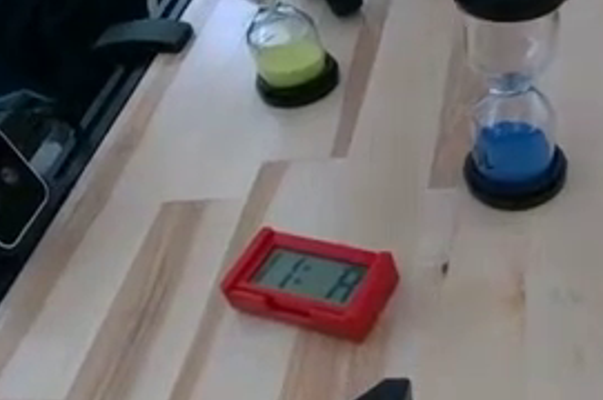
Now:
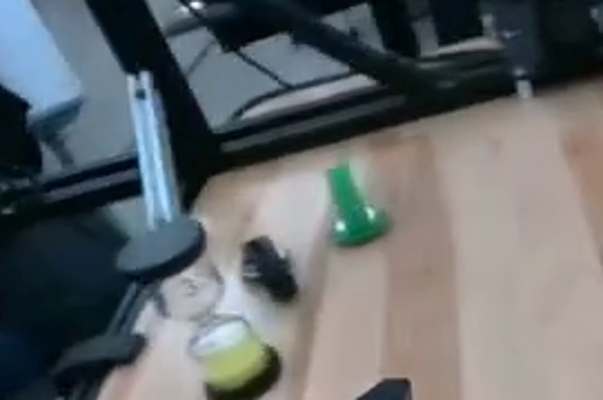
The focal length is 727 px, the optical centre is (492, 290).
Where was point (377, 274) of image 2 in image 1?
[447, 2]
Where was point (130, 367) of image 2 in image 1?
[175, 57]
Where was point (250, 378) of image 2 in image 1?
[307, 79]
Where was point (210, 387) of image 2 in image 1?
[263, 82]
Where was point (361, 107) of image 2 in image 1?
out of view
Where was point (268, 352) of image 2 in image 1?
[326, 58]
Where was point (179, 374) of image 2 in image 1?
[230, 66]
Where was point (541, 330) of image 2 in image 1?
out of view
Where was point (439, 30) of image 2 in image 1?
out of view
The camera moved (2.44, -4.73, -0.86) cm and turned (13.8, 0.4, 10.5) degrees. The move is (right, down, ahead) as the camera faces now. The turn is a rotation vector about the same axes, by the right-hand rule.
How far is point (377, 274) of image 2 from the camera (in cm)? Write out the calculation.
In image 1: (447, 2)
Lens distortion: small
Without the rotation = (447, 2) rotated by (-13.8, -0.4, -10.5) degrees = (412, 202)
Disparity in y = 202 - 274 = -72 px
Pixels from centre = 202 - 290 = -88 px
Depth = (focal length * move down - pixels from centre * move ahead) / disparity = (727 * (-4.73) - (-88) * (-0.86)) / (-72) = (-3438.71 - 75.68) / (-72) = -3514.39 / (-72) = 48.8 cm
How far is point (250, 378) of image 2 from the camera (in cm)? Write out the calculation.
In image 1: (307, 79)
Lens distortion: small
Without the rotation = (307, 79) rotated by (-13.8, -0.4, -10.5) degrees = (289, 295)
Disparity in y = 295 - 378 = -83 px
Pixels from centre = 295 - 290 = 5 px
Depth = (focal length * move down - pixels from centre * move ahead) / disparity = (727 * (-4.73) - 5 * (-0.86)) / (-83) = (-3438.71 - (-4.3)) / (-83) = -3434.41 / (-83) = 41.4 cm
